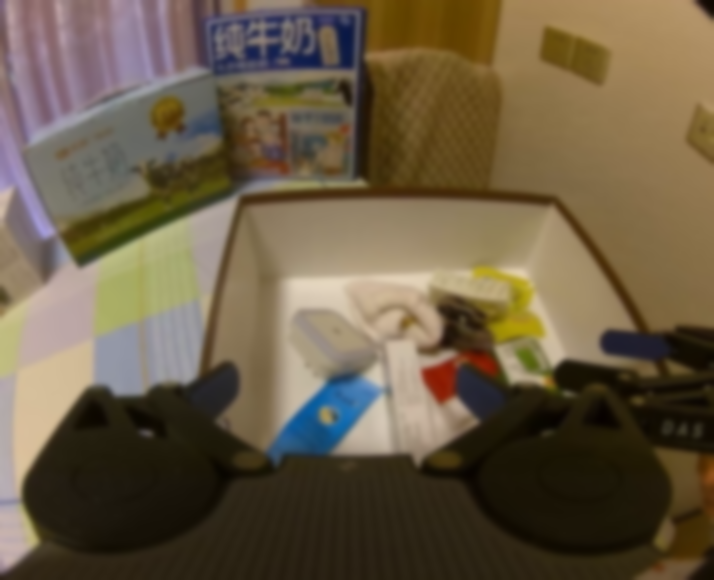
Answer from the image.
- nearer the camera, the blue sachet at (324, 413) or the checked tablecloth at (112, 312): the blue sachet
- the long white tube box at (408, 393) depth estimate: 25 cm
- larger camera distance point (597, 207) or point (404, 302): point (597, 207)
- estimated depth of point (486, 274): 38 cm
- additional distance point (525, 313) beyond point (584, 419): 26 cm
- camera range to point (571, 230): 30 cm
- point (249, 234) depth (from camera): 32 cm
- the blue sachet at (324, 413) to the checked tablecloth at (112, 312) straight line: 29 cm
